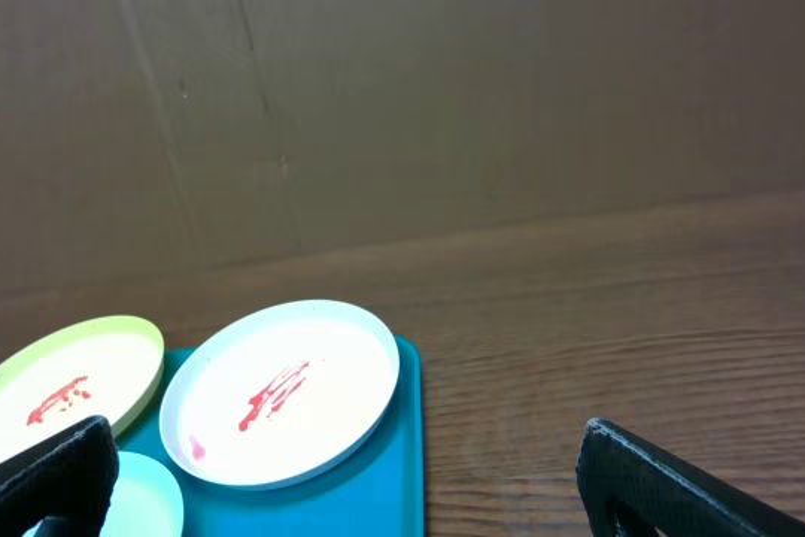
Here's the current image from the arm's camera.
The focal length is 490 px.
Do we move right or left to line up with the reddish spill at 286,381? Left
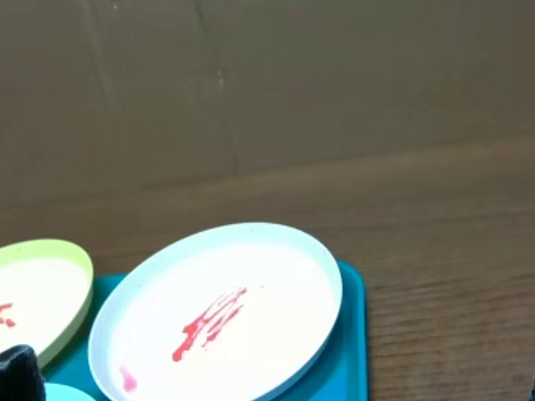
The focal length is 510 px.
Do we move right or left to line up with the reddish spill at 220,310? Left
